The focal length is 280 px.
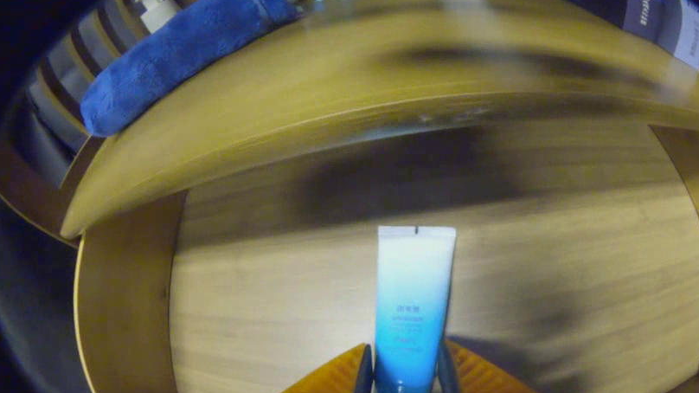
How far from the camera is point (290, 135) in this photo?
3.90 inches

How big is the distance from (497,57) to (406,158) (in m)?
0.133

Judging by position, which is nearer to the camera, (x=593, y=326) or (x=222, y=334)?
(x=593, y=326)

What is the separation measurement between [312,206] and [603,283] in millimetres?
227

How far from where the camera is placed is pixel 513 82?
8.2 cm

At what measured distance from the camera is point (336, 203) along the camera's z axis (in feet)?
0.703

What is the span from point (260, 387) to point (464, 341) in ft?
0.477

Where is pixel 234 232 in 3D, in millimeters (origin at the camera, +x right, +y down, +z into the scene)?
(-98, 30, 224)

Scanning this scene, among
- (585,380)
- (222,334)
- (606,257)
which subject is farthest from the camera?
(222,334)

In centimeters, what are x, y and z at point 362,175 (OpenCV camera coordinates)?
(0.9, -1.9, 22.3)

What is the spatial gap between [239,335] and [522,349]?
0.643ft

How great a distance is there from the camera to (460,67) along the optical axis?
9.3 centimetres

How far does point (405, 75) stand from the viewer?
0.097 meters

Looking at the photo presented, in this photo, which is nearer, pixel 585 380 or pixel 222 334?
pixel 585 380

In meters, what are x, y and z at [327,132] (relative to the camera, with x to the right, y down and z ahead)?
(-0.008, -0.026, 0.097)

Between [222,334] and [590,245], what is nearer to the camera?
[590,245]

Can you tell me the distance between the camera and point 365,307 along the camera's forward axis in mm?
165

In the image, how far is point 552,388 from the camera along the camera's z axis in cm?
10.1

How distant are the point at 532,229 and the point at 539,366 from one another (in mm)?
108

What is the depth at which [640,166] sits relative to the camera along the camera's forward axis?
159mm

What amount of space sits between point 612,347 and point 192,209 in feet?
1.249

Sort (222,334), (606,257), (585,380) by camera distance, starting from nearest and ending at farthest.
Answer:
(585,380)
(606,257)
(222,334)

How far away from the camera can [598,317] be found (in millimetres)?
117
